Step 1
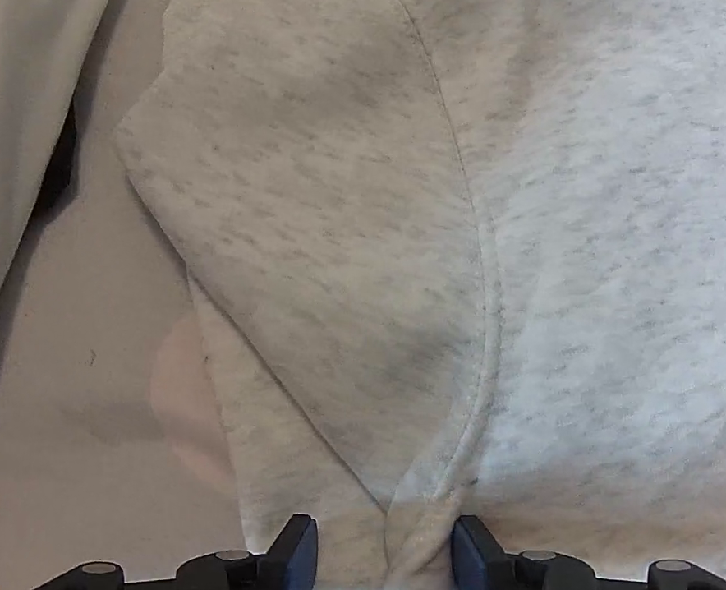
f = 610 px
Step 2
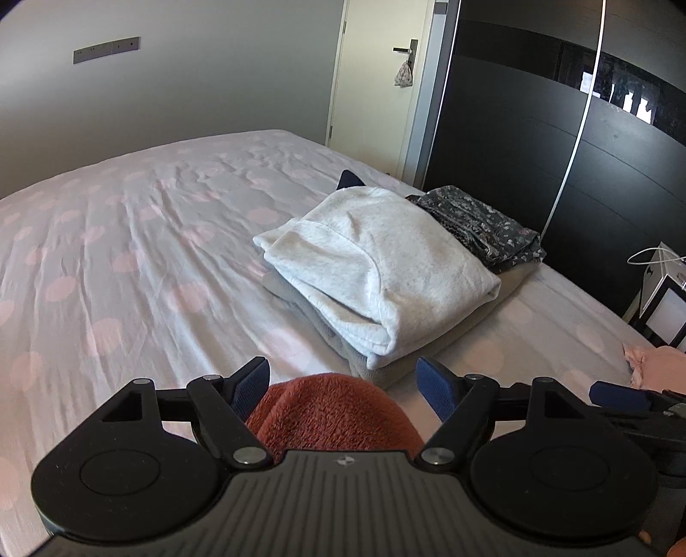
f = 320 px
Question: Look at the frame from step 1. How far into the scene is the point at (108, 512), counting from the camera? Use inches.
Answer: 6.0

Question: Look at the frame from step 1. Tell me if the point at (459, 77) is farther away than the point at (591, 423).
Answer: yes

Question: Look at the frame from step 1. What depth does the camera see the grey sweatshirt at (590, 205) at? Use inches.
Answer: 5.8

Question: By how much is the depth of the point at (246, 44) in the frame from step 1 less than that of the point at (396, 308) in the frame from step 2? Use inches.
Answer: 5.7

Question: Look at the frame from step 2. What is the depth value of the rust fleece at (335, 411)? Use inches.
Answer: 7.7

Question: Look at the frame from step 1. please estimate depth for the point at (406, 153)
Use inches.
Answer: 6.3

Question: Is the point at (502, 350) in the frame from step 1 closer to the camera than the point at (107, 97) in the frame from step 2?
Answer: yes

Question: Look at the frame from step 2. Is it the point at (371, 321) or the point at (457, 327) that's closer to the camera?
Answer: point at (371, 321)

